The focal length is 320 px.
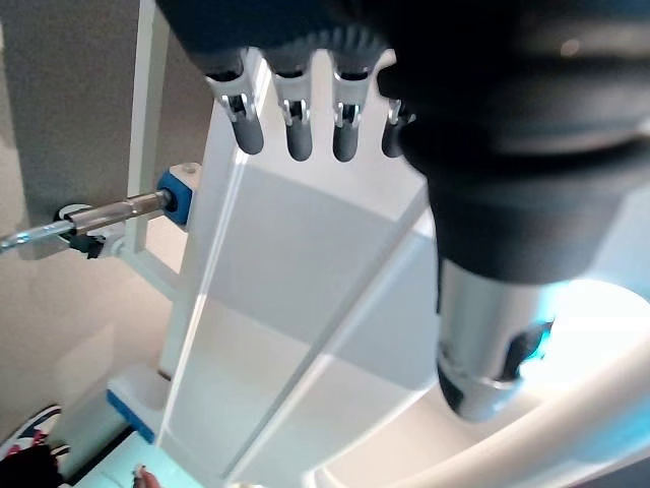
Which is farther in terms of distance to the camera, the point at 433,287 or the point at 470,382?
the point at 433,287

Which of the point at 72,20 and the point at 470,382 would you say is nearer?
the point at 470,382

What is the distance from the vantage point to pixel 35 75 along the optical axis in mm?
440

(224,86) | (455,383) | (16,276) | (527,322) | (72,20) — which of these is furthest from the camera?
(16,276)

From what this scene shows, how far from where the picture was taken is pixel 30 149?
0.489 m

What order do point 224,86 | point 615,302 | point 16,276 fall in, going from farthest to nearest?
point 16,276
point 615,302
point 224,86

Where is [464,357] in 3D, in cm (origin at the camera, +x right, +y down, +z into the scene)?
(3.4, 2.5, 8.2)

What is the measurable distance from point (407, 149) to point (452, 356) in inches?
2.18

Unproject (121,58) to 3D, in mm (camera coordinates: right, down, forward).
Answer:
(-338, -326, 511)

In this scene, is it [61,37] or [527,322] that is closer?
[527,322]

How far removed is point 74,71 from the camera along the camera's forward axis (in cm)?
47.3

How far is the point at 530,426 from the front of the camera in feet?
0.608

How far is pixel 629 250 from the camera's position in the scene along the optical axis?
0.464ft

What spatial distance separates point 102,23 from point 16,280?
487 millimetres

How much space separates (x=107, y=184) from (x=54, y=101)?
172 mm

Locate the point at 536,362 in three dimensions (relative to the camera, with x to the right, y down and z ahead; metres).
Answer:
(0.050, 0.025, 0.078)

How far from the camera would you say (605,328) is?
0.178m

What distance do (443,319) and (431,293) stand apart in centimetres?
9.7

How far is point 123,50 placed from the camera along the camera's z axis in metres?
0.507

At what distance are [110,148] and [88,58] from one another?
0.490ft

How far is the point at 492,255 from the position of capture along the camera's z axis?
0.200 ft

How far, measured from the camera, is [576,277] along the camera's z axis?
6.1 centimetres

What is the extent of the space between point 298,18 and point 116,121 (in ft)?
2.141
